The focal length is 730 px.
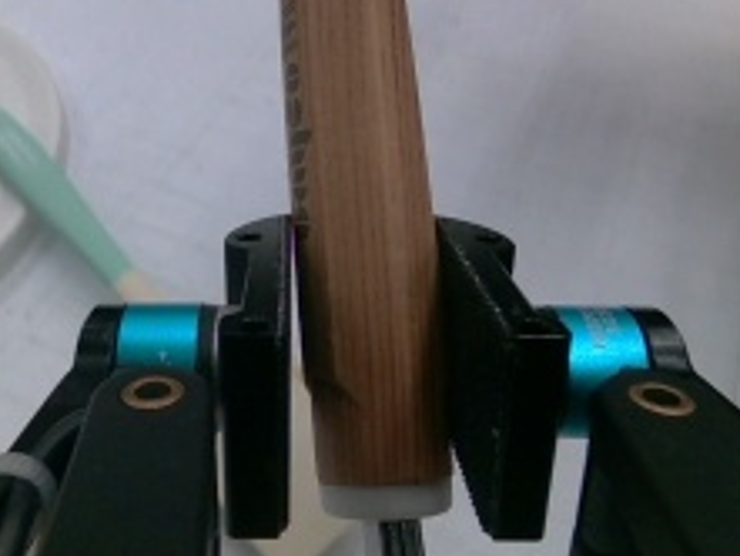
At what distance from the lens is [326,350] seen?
84 mm

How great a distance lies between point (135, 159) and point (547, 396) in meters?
0.25

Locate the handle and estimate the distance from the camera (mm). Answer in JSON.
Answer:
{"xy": [349, 162], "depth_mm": 83}

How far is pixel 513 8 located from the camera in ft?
1.22

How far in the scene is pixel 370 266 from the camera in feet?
0.27

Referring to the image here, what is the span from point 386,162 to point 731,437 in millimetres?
43

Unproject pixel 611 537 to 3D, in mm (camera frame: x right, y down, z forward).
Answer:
(22, 24, 71)

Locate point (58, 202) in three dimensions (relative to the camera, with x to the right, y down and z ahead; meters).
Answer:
(-0.108, -0.026, 0.241)

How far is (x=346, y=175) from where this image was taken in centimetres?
8.3

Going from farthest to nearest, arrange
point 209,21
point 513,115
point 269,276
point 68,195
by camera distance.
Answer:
point 209,21, point 513,115, point 68,195, point 269,276

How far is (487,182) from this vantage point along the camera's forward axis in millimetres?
294

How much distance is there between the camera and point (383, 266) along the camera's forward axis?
81 millimetres

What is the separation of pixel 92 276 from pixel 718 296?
22.2cm

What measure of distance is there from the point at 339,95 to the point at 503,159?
23.0 centimetres

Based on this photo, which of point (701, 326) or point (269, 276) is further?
point (701, 326)

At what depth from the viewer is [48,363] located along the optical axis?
0.23m

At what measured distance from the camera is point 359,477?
8.4 cm

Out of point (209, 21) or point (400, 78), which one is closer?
point (400, 78)
